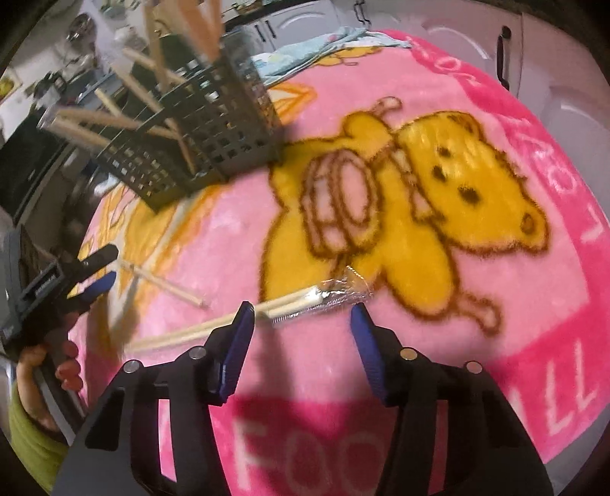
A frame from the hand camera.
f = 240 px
Pixel x=481, y=219 is how far from the camera? [centimetres] Number only. 11.4
depth of pixel x=281, y=429
[centimetres] Number only. 9.9
Depth of pixel x=328, y=121 from the viewer? [centimetres] Number only. 20.4
Determine the distance from pixel x=481, y=219 to pixel x=162, y=342. [centimetres] Number only. 24.3
How far away from the viewer does pixel x=265, y=107 sit? [centimetres] Number only. 17.6
Is pixel x=414, y=347 at a shallower depth than pixel x=162, y=342? Answer yes or no. Yes
Checking: how far is pixel x=328, y=121 from pixel x=281, y=429? [centimetres] Number only. 24.8
Between pixel x=414, y=347 and pixel x=154, y=263, how far is it? [centimetres] Number only. 22.6
